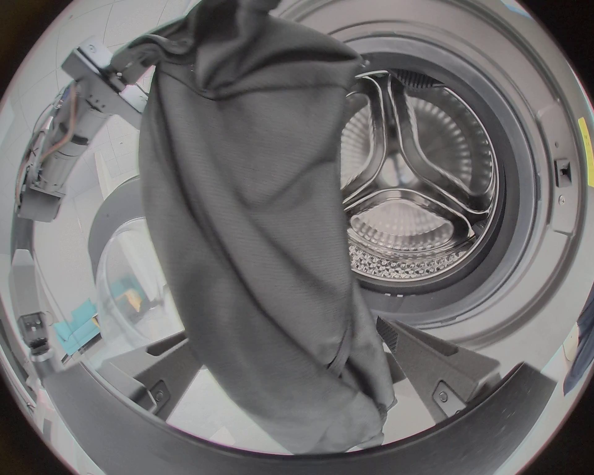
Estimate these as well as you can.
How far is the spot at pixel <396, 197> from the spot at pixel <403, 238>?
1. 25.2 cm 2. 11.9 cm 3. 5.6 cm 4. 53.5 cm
2
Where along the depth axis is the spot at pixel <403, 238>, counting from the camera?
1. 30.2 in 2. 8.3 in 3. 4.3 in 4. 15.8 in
4
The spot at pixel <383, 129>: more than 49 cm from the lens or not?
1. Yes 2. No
2
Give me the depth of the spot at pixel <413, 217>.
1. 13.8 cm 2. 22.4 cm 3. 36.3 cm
3
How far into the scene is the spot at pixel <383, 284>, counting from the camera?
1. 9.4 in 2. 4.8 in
1
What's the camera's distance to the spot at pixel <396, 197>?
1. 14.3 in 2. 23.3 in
1
